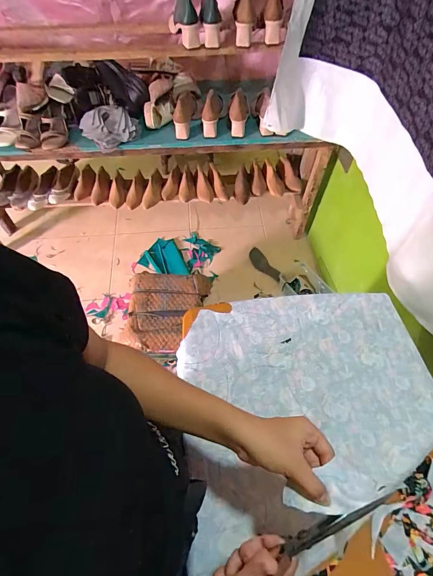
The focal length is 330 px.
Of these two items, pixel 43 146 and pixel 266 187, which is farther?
pixel 266 187

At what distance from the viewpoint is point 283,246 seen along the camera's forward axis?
1.781 metres

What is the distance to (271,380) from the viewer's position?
0.620 metres

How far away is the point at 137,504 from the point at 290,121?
1.229 meters

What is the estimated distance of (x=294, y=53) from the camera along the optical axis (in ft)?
3.469

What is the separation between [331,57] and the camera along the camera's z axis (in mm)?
1069

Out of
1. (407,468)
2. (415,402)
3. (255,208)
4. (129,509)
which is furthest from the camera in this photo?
(255,208)

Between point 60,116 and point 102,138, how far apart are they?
0.713 ft

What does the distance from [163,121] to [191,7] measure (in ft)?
1.195

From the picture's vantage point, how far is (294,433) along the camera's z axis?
0.350 meters

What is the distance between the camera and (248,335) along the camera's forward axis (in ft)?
2.199

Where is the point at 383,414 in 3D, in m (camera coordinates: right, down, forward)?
(0.306, 0.233, 0.594)

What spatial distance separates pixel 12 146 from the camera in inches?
46.98

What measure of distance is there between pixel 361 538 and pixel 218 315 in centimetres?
43.6

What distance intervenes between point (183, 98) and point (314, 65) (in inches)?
17.79

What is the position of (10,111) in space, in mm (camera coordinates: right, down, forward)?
(-766, -655, 1207)

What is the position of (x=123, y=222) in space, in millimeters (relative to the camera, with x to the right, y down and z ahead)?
(-533, -378, 1861)

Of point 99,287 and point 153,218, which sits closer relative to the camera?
point 99,287

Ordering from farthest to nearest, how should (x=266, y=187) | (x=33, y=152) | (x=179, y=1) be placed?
(x=266, y=187) → (x=33, y=152) → (x=179, y=1)

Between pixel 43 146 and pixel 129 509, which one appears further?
pixel 43 146

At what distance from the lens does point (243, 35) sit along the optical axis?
104.7 cm

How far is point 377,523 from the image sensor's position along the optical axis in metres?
0.505

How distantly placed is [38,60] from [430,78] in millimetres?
1254
